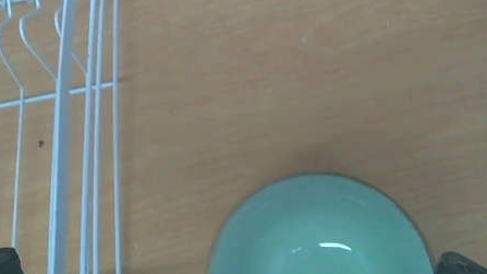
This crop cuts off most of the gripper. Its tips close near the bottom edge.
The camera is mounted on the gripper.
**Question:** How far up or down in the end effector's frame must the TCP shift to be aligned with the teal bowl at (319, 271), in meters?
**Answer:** 0.119 m down.

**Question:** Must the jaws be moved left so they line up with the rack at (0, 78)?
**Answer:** Yep.

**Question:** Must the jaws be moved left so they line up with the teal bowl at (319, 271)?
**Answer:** Nope.

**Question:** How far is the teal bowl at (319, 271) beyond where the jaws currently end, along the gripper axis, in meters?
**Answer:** ~0.120 m.

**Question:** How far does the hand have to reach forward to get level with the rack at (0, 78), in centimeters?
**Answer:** ~30.0 cm.

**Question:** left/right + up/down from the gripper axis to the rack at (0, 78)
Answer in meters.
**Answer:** 0.212 m left and 0.064 m down.

